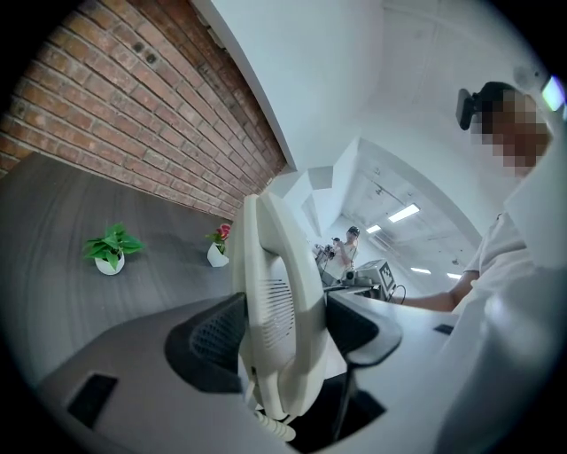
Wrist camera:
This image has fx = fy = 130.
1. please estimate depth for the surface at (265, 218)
Depth: 9.9 cm.
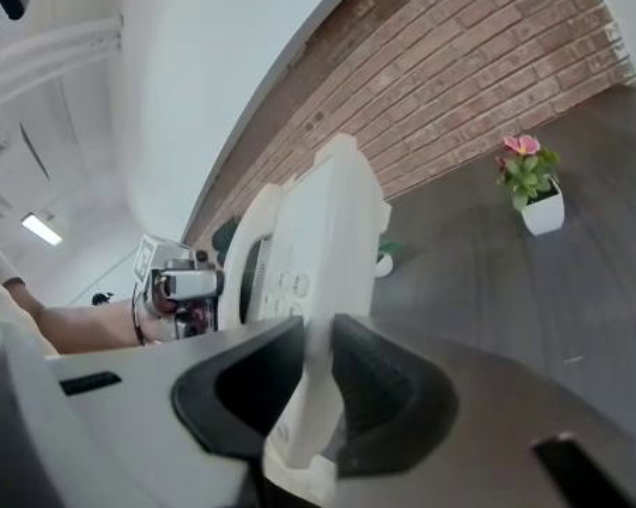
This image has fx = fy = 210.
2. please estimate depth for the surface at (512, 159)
Depth: 21.8 cm.
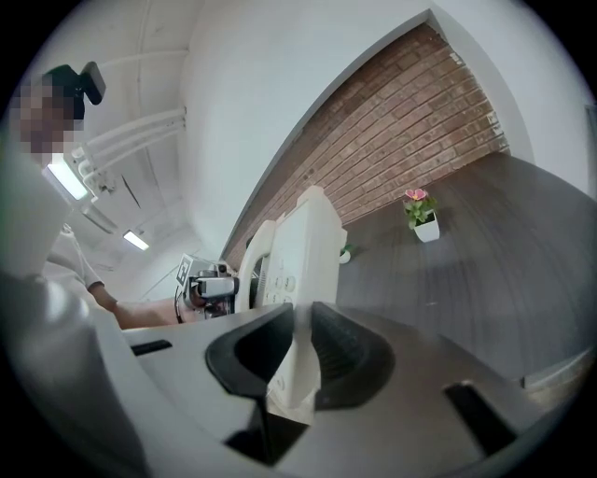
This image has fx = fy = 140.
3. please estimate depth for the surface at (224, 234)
Depth: 214.3 cm.
